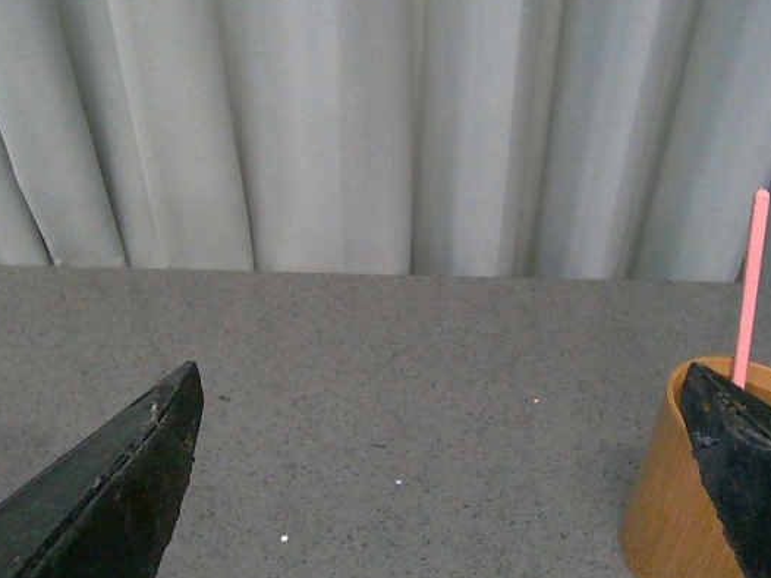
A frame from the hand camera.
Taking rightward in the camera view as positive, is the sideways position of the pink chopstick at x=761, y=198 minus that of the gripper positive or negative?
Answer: Positive
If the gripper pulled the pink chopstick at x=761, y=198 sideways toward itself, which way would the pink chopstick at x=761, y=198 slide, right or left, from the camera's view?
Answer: Left
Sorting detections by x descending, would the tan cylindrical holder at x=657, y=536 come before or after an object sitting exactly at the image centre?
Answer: Before
